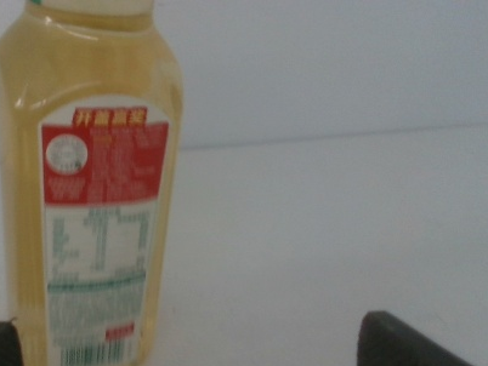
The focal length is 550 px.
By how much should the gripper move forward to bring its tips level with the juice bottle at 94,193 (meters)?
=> 0.073
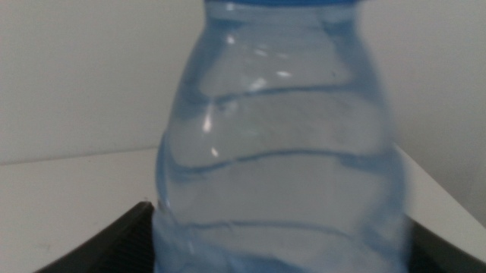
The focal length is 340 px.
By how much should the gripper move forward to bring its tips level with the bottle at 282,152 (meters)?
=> 0.155
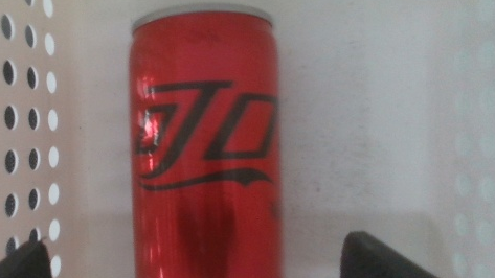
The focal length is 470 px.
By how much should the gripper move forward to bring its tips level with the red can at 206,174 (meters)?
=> 0.044
